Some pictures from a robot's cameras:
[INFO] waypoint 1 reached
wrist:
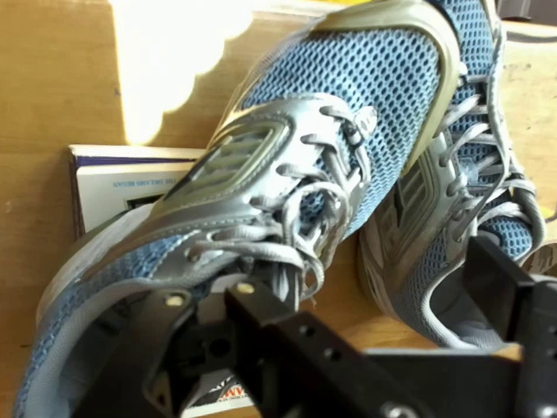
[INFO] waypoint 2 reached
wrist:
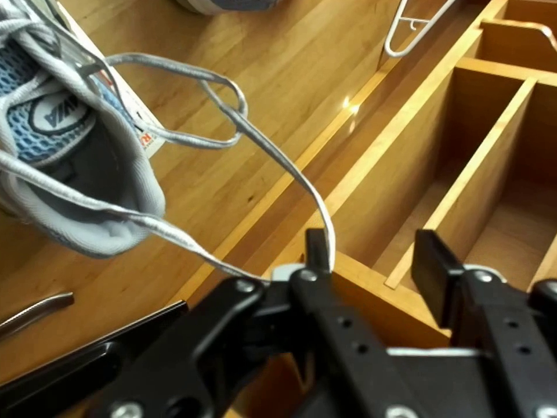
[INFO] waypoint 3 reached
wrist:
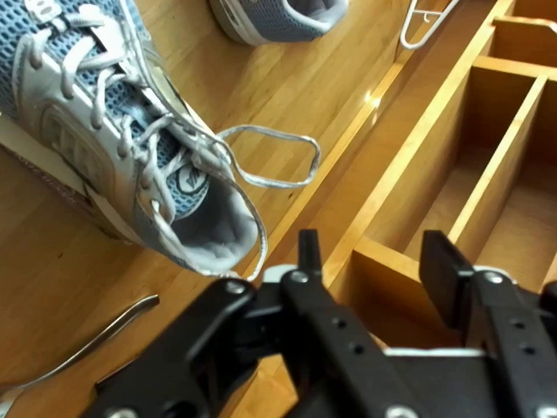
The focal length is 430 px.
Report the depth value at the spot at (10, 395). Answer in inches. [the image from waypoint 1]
The estimated depth of the spot at (10, 395) from the camera is 12.1 in.
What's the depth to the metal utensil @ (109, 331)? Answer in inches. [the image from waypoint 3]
The distance from the camera to the metal utensil @ (109, 331) is 16.8 in.
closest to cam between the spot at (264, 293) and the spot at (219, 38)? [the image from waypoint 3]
Between the spot at (264, 293) and the spot at (219, 38), the lens is nearest to the spot at (264, 293).
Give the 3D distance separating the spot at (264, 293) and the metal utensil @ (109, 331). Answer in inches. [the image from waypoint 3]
Taking depth into account, the spot at (264, 293) and the metal utensil @ (109, 331) are 14.0 in apart.
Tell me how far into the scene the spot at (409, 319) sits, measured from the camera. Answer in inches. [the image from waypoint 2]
The depth of the spot at (409, 319) is 11.8 in.
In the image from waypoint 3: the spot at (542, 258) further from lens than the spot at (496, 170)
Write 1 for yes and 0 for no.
1
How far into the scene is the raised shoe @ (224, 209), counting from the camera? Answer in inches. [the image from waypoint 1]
The depth of the raised shoe @ (224, 209) is 6.3 in.
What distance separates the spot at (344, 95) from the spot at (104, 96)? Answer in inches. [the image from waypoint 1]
The 3D distance between the spot at (344, 95) and the spot at (104, 96) comes to 6.0 in.
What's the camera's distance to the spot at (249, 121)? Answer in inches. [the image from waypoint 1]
Measured from the camera, the spot at (249, 121) is 7.3 in away.
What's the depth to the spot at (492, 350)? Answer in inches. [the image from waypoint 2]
The z-distance from the camera to the spot at (492, 350) is 3.4 in.
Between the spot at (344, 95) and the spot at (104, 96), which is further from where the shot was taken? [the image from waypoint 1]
In terms of distance to the camera, between the spot at (104, 96) and the spot at (344, 95) the larger belongs to the spot at (104, 96).
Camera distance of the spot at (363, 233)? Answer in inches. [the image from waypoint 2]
Measured from the camera, the spot at (363, 233) is 17.1 in away.
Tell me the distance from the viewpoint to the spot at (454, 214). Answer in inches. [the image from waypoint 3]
The spot at (454, 214) lies at roughly 21.8 in from the camera.
